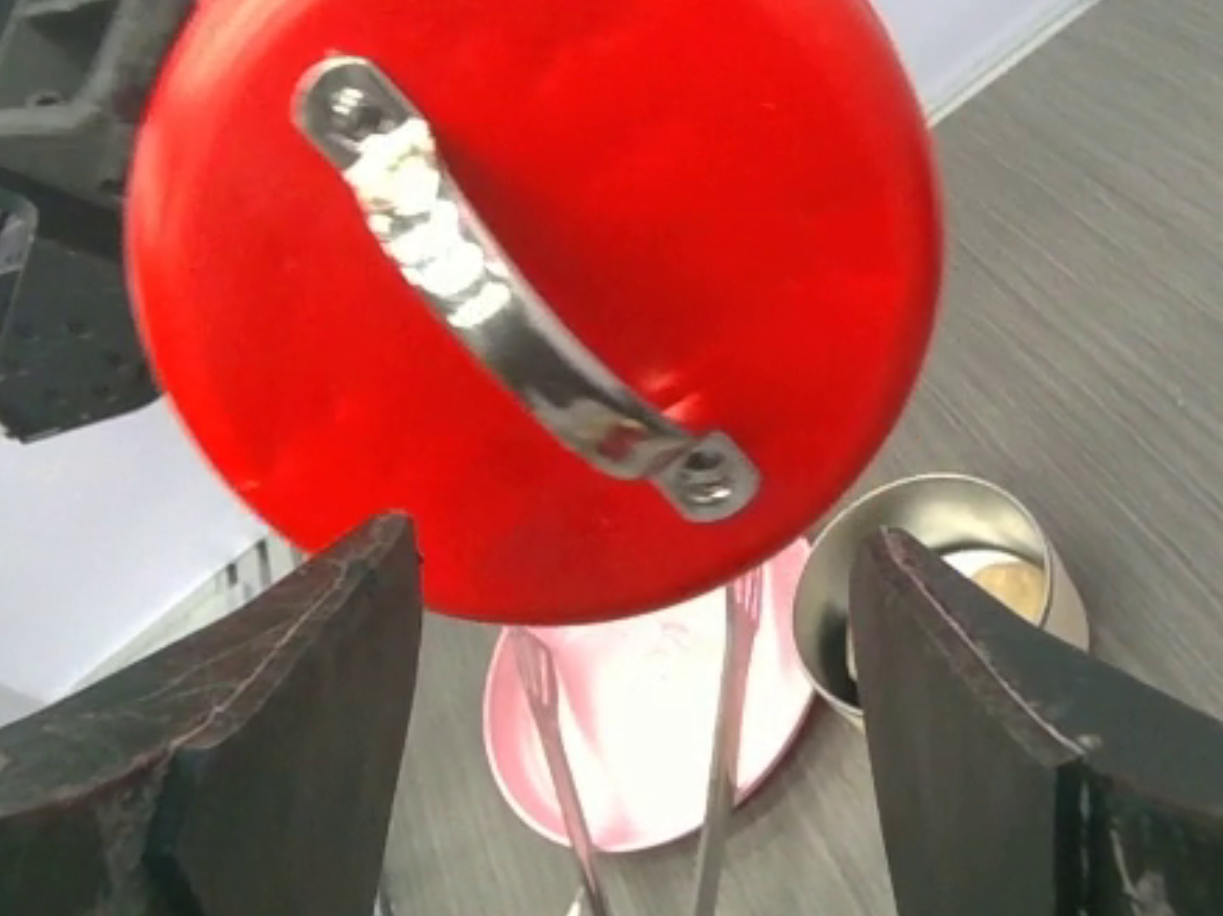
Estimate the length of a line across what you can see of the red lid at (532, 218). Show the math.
Real size ≈ 9.9 cm
Endpoints: (173, 50), (906, 394)
Apparent size = √((906 - 173)² + (394 - 50)²) = 810 px
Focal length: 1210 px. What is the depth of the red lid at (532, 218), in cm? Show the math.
Depth = focal length × real size / apparent size = 1210 × 9.9 / 810 = 14.8 cm
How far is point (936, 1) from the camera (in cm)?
82.1
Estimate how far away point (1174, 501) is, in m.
0.536
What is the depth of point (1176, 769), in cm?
7.3
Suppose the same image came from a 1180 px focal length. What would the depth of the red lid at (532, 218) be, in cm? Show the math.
Depth = focal length × real size / apparent size = 1180 × 9.9 / 810 = 14.4 cm
